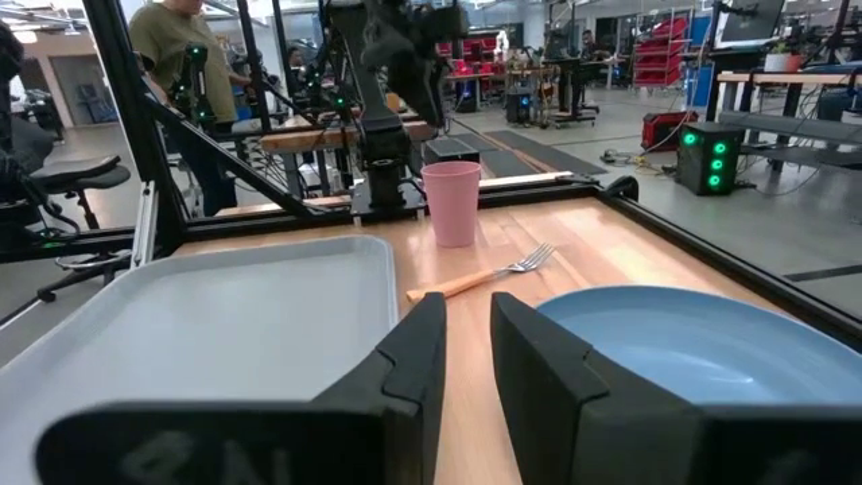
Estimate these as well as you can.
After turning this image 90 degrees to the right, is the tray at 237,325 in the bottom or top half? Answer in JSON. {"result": "top"}
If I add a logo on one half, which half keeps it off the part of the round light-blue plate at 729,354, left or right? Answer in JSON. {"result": "left"}
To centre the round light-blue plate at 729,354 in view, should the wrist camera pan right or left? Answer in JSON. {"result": "right"}
